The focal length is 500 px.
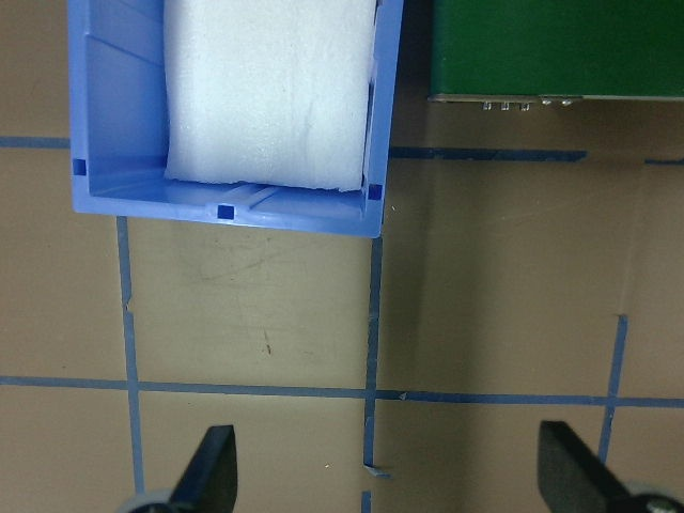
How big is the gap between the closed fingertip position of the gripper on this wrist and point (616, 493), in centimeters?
7.0

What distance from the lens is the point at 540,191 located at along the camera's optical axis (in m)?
0.45

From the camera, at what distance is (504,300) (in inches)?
18.77

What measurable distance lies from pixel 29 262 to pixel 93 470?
0.23m

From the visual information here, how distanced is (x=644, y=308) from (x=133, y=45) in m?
0.50

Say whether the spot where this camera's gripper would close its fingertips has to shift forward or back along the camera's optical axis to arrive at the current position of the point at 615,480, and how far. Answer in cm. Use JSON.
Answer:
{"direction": "back", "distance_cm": 4.8}

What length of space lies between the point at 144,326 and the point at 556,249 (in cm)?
40.4

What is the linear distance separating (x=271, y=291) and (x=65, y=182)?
0.22 metres

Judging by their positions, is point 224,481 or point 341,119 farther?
point 341,119

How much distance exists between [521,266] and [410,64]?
0.692ft

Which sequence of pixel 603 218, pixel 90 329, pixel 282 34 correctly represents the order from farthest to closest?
pixel 90 329 → pixel 603 218 → pixel 282 34

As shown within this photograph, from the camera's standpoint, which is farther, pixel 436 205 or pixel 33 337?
pixel 33 337

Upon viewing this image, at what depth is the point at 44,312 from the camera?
19.26 inches

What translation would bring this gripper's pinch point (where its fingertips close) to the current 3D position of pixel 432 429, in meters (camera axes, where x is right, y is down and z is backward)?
(0.077, 0.118, -0.348)

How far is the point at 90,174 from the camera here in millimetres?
321

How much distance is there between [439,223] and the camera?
18.17 inches

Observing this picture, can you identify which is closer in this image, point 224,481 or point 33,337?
point 224,481

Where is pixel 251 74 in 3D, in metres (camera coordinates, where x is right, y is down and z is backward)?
(-0.076, -0.150, -0.403)

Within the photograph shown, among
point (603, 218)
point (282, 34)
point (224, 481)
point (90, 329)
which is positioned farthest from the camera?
point (90, 329)

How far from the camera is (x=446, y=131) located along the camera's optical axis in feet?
1.45

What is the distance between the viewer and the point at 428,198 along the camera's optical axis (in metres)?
0.46

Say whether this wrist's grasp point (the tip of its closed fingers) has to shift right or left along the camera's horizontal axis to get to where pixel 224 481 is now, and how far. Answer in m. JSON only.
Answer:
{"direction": "left", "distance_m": 0.045}

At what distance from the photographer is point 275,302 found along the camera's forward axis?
482 mm

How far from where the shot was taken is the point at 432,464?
1.697ft

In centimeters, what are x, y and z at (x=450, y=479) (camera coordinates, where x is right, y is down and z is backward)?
(11.1, 23.2, -52.1)

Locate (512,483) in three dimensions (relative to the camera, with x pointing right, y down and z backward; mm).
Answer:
(176, 237, -521)

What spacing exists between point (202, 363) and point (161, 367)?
0.137 ft
